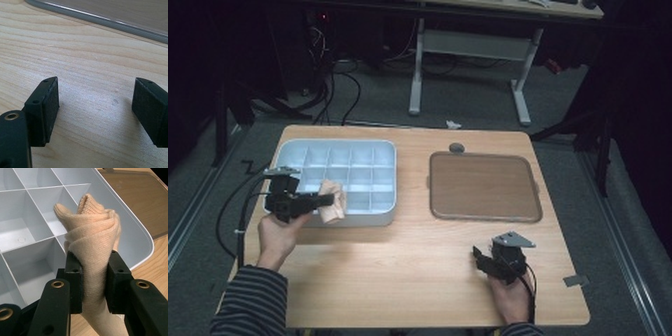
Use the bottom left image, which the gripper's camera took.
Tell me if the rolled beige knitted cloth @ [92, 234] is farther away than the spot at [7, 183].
No
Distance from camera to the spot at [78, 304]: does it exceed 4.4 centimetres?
Yes
